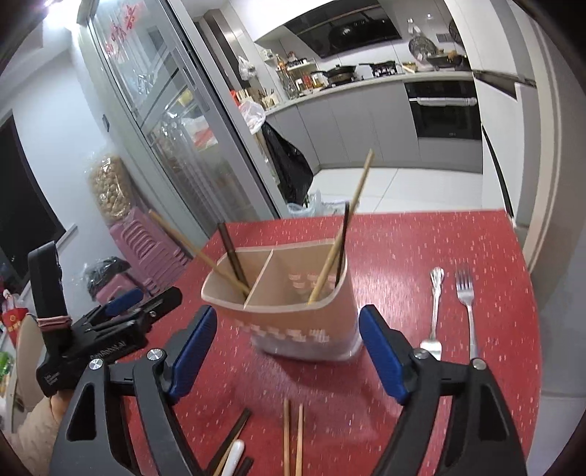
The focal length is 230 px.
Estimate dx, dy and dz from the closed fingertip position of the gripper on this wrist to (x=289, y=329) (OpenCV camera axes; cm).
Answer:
(0.2, 3.9, 7.6)

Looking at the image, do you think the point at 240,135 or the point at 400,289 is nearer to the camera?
the point at 400,289

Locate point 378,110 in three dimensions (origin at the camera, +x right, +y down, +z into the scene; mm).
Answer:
(701, -1067, 1371)

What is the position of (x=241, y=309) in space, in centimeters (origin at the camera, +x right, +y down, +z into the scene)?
(-4.2, 5.5, 19.9)

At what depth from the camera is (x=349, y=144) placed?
1.78 m

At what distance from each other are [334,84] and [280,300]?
81.54 inches

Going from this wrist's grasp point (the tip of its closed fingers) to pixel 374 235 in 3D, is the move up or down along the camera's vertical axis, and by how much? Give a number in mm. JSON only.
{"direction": "up", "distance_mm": 62}

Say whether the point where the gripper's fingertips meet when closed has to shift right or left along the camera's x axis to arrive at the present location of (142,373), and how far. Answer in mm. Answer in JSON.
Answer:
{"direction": "left", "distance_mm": 55}

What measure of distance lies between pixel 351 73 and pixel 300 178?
139.5 centimetres

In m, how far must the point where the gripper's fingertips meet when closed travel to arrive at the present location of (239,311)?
0.09

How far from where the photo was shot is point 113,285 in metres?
1.19

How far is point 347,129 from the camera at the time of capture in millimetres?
1676

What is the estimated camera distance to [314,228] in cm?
48.1

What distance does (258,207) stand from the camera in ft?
2.14

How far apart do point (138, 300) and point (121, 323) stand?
0.12m

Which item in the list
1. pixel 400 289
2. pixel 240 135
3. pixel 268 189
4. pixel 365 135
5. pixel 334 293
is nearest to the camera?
pixel 334 293

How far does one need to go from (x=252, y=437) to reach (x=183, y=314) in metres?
0.31

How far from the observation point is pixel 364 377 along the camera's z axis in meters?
0.21

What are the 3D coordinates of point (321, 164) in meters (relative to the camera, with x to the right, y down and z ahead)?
(0.345, -0.863, 2.146)

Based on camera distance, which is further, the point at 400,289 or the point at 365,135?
the point at 365,135

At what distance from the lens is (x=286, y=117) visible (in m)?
1.81

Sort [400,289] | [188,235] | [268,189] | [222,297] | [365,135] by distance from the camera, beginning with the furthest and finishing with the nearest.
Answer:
[365,135], [188,235], [268,189], [400,289], [222,297]

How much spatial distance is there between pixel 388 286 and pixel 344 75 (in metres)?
1.96

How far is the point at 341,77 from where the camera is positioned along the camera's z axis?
1466 mm

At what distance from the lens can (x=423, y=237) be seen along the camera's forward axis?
32.9 centimetres

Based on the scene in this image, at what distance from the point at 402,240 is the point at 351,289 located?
0.21 metres

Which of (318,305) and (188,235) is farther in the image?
(188,235)
